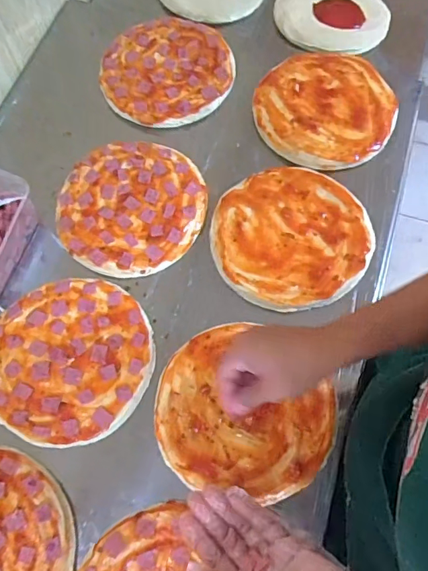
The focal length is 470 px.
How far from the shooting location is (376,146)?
65.0cm

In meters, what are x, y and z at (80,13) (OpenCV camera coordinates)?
(-0.217, -0.443, 0.763)

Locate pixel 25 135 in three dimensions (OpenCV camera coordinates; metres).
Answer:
(-0.285, -0.227, 0.708)

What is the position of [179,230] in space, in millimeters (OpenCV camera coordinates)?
(-45, -71, 609)

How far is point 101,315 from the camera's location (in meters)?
0.573

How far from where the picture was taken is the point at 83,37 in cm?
74.4

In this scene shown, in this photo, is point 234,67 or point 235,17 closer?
point 234,67

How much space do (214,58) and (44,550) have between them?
0.674 meters

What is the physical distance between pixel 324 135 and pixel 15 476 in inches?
22.60

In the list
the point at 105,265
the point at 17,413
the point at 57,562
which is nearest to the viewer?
the point at 57,562

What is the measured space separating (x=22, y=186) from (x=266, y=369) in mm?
384

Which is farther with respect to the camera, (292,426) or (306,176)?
(306,176)

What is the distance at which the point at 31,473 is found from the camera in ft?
1.657

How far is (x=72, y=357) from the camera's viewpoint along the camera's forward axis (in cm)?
55.0

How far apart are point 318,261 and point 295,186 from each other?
114 mm

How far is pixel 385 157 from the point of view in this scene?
655 millimetres

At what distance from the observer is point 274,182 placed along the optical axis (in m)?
0.632

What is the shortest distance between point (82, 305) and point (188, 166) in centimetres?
23.7

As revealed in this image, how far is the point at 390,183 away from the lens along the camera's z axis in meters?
0.649

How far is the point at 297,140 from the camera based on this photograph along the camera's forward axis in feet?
2.143

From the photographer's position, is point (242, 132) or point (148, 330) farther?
point (242, 132)

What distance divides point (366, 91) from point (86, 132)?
0.414 m

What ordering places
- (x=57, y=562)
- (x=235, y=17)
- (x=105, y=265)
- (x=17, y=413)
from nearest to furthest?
(x=57, y=562), (x=17, y=413), (x=105, y=265), (x=235, y=17)
